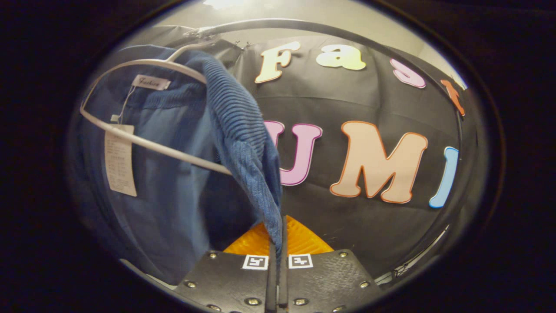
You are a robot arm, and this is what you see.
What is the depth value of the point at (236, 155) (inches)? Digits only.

3.4

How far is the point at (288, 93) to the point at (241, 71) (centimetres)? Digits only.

50.0

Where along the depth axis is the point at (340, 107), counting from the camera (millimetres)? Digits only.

428

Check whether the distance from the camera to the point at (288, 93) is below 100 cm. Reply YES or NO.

YES

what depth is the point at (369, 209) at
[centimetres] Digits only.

38.9

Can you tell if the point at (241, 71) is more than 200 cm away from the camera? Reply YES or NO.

NO

